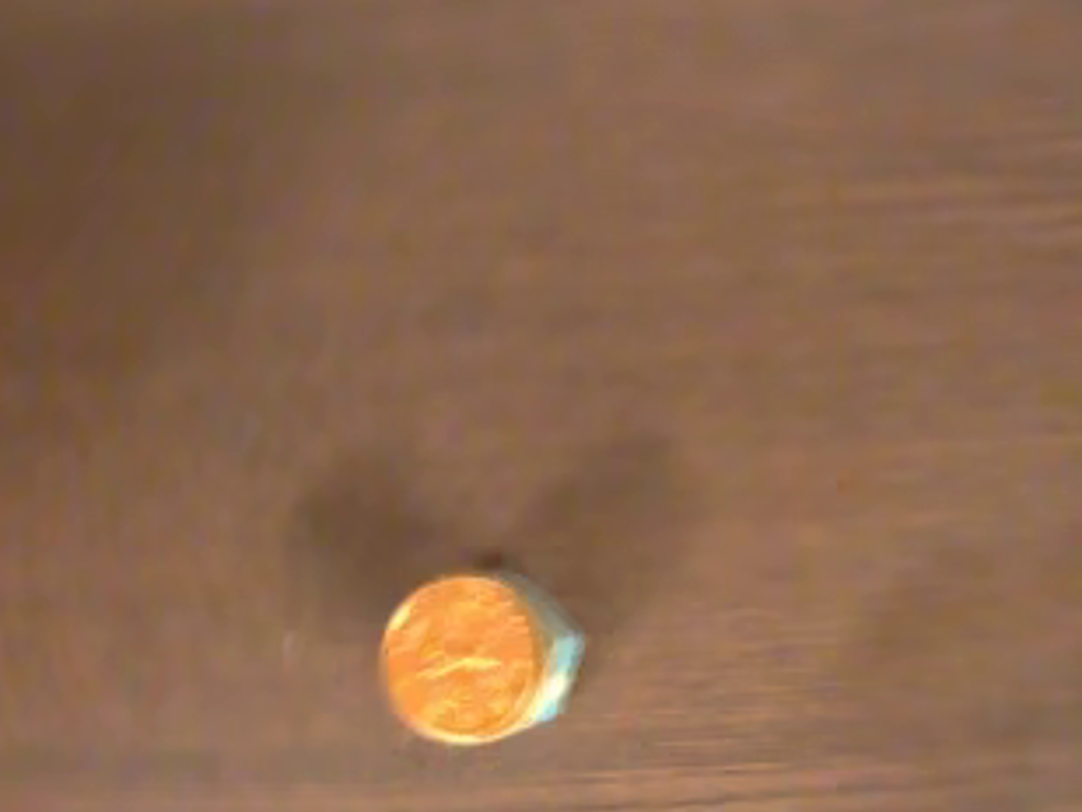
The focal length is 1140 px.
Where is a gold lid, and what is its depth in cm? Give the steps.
Location: (460, 645)
Edges: (463, 575), (463, 743)
Size in pixels = 743 - 575 = 168 px
Actual size: about 3.9 cm
Distance from the camera = focal length * actual size / size in pixels = 1140 * 3.9 / 168 = 26.5 cm
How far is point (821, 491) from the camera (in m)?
0.310
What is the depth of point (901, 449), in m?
0.309
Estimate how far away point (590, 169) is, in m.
0.333
